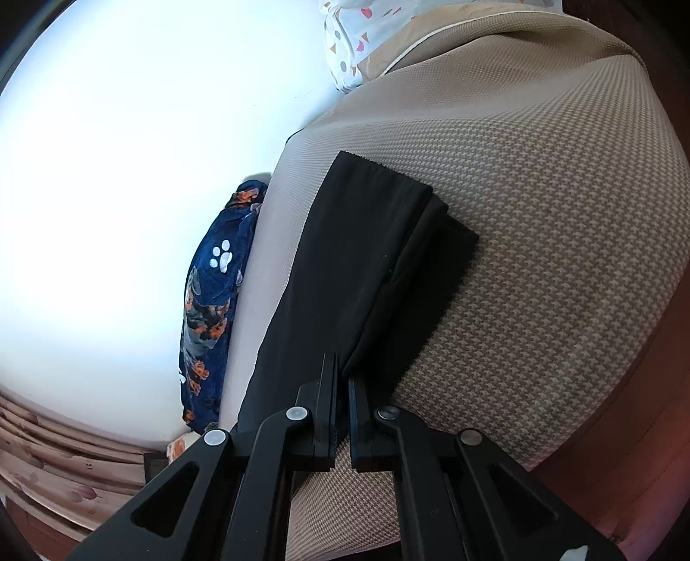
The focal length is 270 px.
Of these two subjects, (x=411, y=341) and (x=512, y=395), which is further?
(x=411, y=341)

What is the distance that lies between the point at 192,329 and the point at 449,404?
0.700 metres

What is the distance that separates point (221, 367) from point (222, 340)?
97 millimetres

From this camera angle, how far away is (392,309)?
0.361ft

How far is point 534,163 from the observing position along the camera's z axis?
0.070 metres

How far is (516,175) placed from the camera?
0.078 meters

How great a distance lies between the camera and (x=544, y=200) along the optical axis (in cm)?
6.8

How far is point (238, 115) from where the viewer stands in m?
0.533

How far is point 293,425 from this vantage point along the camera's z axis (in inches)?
2.93

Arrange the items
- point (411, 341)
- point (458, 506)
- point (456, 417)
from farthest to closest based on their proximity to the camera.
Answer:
1. point (411, 341)
2. point (456, 417)
3. point (458, 506)

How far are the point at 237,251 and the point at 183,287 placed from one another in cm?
28.3

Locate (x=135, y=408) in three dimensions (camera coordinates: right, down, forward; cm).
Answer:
(-98.3, 54.4, 87.5)

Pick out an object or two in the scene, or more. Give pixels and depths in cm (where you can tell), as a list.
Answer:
- white patterned cloth (359, 39)
- tan woven cushion (538, 215): 7.0 cm
- black pants (345, 275)
- blue blanket (211, 302): 61.0 cm

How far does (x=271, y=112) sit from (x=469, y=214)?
0.678 m

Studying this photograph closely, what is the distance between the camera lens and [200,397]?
737 mm

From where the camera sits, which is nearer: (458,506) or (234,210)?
(458,506)

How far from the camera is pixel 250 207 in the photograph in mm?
617

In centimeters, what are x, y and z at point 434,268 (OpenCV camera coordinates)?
(3.7, -1.0, 10.3)
